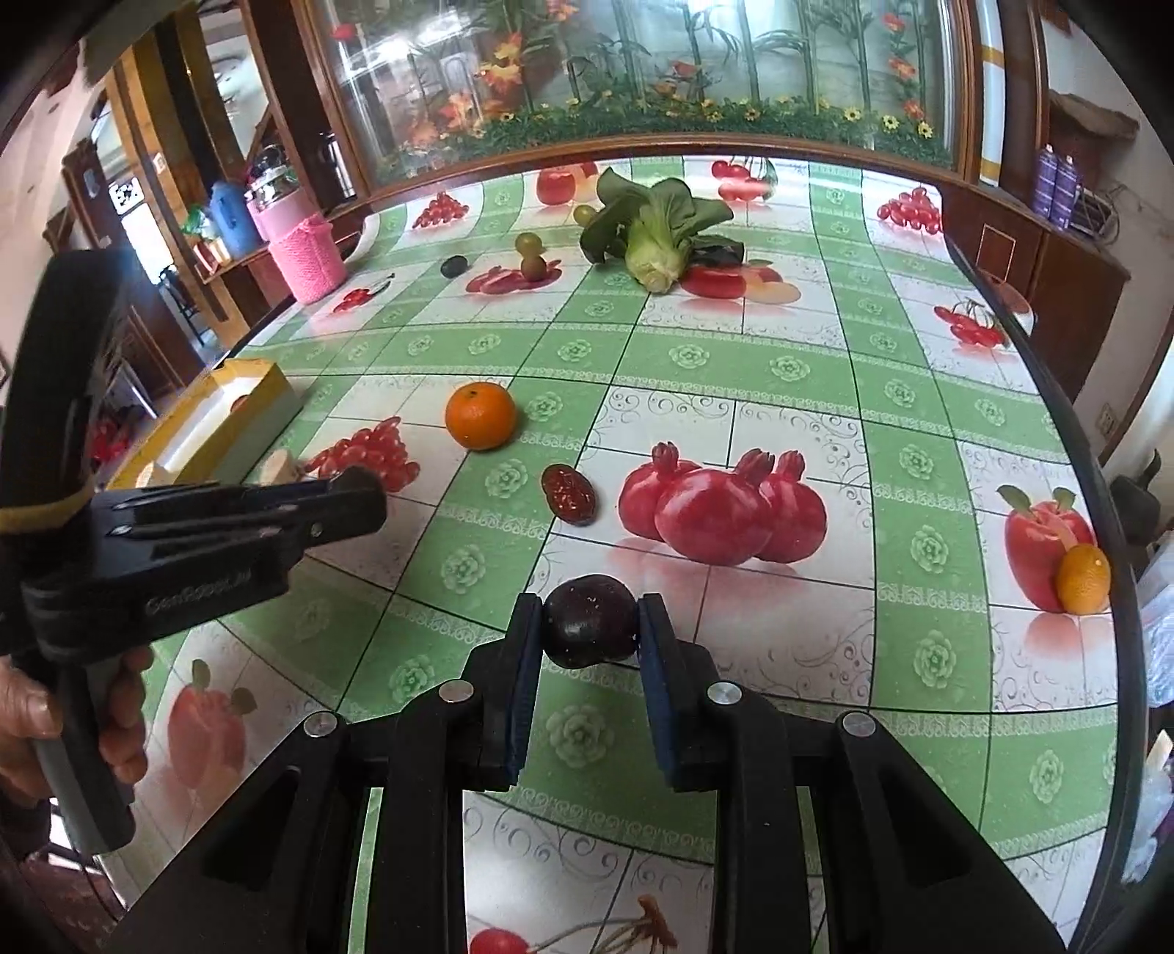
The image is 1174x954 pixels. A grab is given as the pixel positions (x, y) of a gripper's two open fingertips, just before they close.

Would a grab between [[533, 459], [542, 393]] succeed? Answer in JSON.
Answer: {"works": false, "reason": "slips"}

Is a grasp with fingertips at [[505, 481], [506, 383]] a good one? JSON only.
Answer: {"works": true}

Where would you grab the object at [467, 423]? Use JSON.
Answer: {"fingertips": [[444, 432], [534, 425]]}

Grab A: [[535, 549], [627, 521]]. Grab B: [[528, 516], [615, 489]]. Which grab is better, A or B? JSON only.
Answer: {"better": "B", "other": "slips"}

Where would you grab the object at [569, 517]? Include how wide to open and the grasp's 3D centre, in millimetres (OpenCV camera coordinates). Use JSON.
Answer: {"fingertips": [[524, 509], [618, 487]], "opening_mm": 41, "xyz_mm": [-5, 4, 191]}

